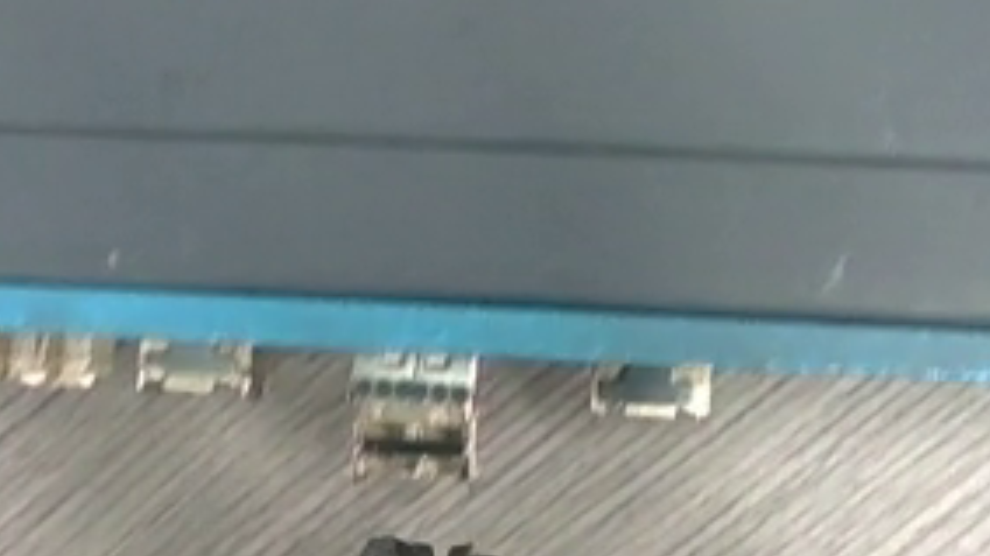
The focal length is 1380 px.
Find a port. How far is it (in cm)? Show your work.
Pixel: (641, 393)
Endpoints: (592, 391), (708, 391)
Apparent size = 708 - 592 = 116 px
Actual size ≈ 1.4 cm
Depth = focal length · actual size / apparent size = 1380 · 1.4 / 116 = 16.7 cm
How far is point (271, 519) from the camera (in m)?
0.182
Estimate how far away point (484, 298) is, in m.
0.138
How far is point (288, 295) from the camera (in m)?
0.140
